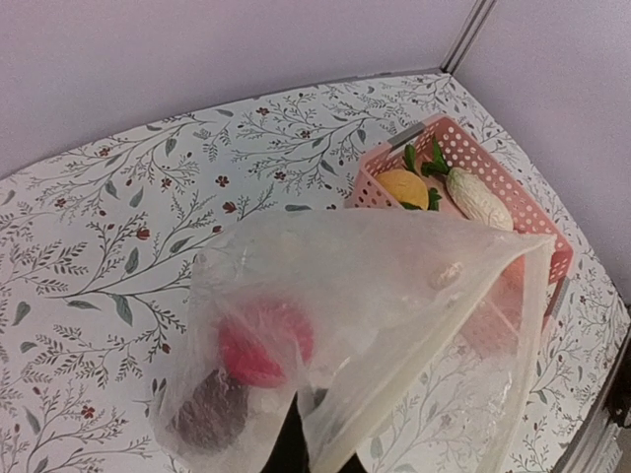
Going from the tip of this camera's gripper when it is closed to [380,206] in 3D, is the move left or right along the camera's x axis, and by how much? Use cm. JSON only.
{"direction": "right", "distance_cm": 7.3}

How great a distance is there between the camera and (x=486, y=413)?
302mm

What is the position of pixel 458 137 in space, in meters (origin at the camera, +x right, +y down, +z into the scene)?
(0.215, -0.139, 0.449)

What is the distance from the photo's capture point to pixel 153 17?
1.008ft

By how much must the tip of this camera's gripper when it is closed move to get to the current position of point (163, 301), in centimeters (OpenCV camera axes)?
(-15.3, 1.9, 22.2)

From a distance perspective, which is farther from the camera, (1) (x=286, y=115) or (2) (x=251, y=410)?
(1) (x=286, y=115)

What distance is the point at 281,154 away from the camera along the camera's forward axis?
44.4cm

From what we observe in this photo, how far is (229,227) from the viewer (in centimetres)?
37.3

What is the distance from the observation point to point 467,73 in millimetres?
707

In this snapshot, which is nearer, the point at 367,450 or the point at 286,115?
the point at 367,450

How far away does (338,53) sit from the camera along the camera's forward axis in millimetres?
532

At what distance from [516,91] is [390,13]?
34.7cm

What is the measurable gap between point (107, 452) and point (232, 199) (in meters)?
0.312

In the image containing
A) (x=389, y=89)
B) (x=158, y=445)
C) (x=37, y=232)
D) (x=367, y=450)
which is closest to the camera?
(x=158, y=445)

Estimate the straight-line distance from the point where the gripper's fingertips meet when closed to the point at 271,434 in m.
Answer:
0.199

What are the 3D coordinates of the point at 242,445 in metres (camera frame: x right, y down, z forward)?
(-0.061, 0.184, 0.246)

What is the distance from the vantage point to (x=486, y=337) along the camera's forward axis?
0.336 metres

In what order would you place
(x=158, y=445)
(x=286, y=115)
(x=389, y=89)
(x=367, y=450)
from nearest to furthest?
(x=158, y=445) < (x=367, y=450) < (x=286, y=115) < (x=389, y=89)

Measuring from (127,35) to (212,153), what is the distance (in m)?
0.190

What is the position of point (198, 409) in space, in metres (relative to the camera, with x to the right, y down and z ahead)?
(-0.098, 0.153, 0.252)

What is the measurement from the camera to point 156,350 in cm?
29.1

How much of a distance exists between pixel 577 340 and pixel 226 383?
1.729ft

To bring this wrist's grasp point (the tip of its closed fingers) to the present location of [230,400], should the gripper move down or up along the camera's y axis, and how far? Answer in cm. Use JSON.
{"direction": "down", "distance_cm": 9.0}

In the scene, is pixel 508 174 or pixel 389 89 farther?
pixel 389 89

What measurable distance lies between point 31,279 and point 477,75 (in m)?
0.929

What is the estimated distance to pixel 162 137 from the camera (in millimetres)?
416

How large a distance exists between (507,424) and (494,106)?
2.216ft
